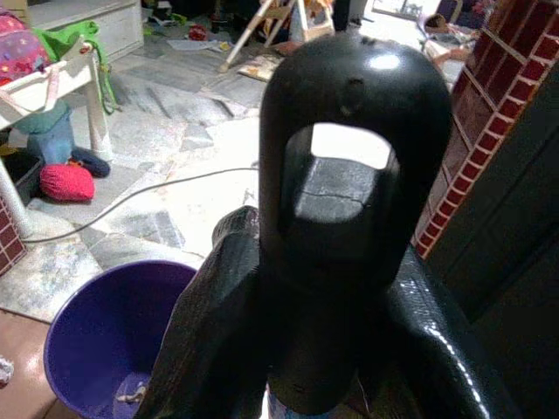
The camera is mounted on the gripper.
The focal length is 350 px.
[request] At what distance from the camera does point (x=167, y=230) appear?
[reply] It's about 111.8 cm away.
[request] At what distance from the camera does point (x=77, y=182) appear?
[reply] It's about 112.2 cm away.
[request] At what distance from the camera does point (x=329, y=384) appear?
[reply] It's about 7.3 cm away.
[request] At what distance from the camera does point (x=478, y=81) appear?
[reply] It's about 42.8 cm away.
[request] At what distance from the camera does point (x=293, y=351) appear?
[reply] It's about 6.7 cm away.
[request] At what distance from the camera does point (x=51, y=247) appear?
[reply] It's about 100.0 cm away.
